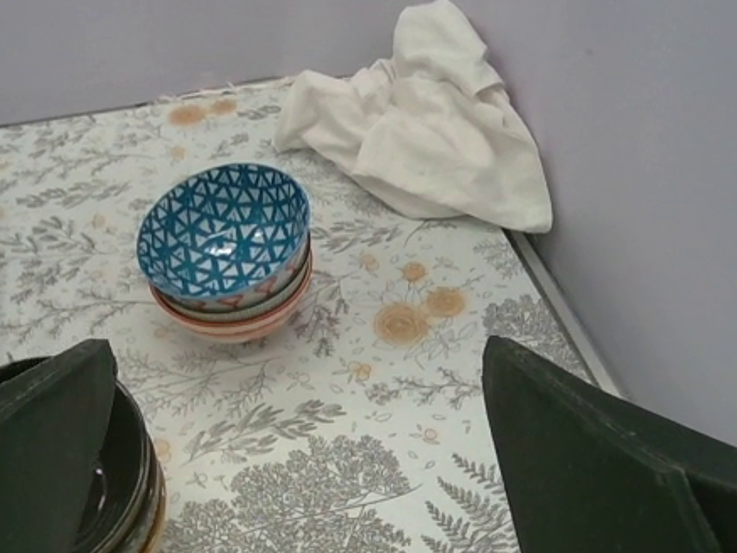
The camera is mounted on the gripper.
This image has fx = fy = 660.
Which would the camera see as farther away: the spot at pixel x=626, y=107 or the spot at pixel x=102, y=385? The spot at pixel x=626, y=107.
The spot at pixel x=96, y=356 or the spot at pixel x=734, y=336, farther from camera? The spot at pixel x=734, y=336.
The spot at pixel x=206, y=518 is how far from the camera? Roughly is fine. Around 39 centimetres.
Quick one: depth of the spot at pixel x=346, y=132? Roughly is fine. Around 58 centimetres.
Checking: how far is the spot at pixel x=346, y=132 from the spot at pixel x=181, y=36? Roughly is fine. Around 26 centimetres.
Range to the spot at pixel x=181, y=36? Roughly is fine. Around 70 centimetres.
